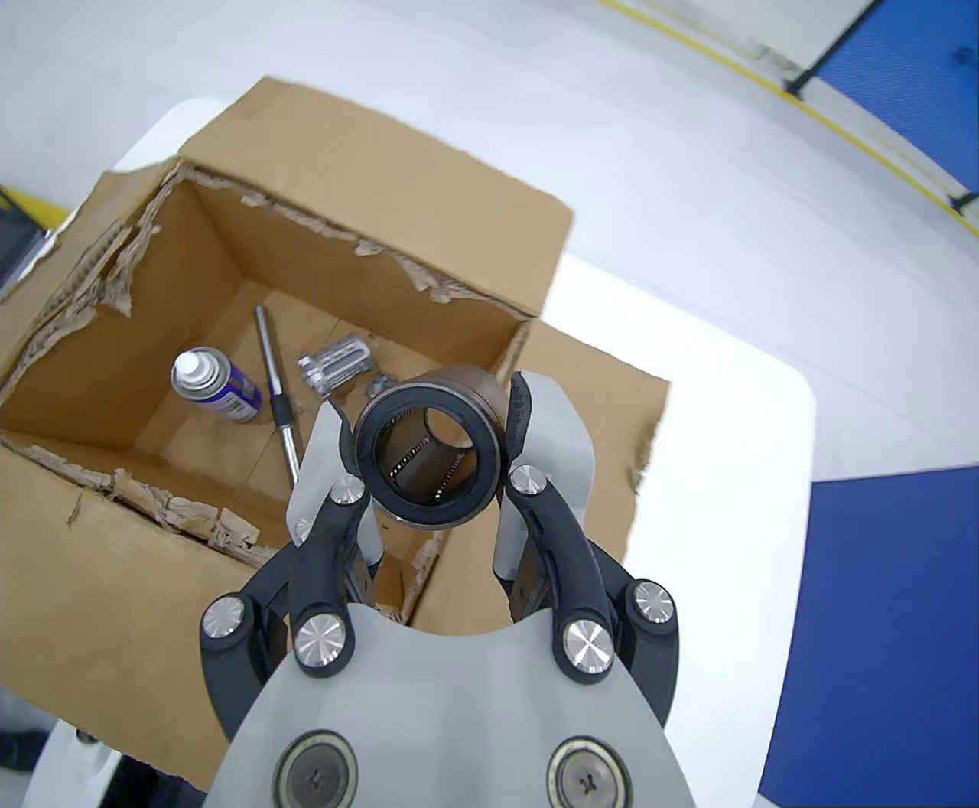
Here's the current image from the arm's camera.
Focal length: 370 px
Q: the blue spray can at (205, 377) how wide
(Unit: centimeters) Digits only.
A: 4.0
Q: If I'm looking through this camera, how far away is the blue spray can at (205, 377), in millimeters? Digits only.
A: 266
